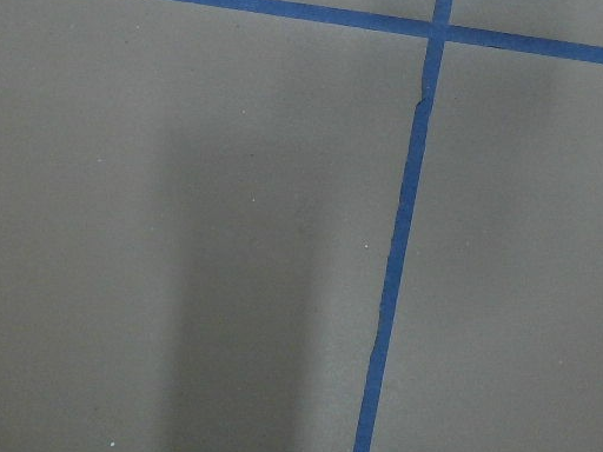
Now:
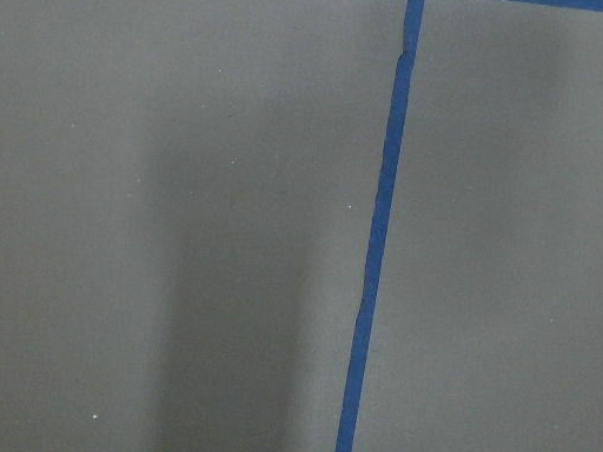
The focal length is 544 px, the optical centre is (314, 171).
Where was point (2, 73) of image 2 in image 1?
[33, 108]
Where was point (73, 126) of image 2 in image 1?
[100, 161]
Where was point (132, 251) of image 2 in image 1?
[153, 283]
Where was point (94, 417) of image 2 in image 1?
[112, 445]
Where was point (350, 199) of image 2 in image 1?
[367, 239]
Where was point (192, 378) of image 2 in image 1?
[209, 409]
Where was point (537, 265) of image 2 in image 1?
[548, 308]
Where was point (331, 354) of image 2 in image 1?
[345, 390]
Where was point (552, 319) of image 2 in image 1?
[562, 361]
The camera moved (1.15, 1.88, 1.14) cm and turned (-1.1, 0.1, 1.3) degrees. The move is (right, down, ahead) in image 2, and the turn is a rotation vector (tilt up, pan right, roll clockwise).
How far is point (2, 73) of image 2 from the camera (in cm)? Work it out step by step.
In image 1: (33, 108)
Lens distortion: small
Corrected for the turn = (33, 108) rotated by (1.1, -0.1, -1.3) degrees = (30, 104)
Disparity in y = 104 − 73 = 31 px
Pixels from centre = 104 − 171 = -67 px
Depth = (focal length × move down − pixels from centre × move ahead) / disparity = (544 × 1.88 − (-67) × 1.14) / 31 = (1022.72 − (-76.38)) / 31 = 1099.1 / 31 = 35.5 cm
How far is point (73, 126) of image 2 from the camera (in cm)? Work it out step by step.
In image 1: (100, 161)
Lens distortion: small
Corrected for the turn = (100, 161) rotated by (1.1, -0.1, -1.3) degrees = (99, 155)
Disparity in y = 155 − 126 = 29 px
Pixels from centre = 155 − 171 = -16 px
Depth = (focal length × move down − pixels from centre × move ahead) / disparity = (544 × 1.88 − (-16) × 1.14) / 29 = (1022.72 − (-18.24)) / 29 = 1040.96 / 29 = 35.9 cm
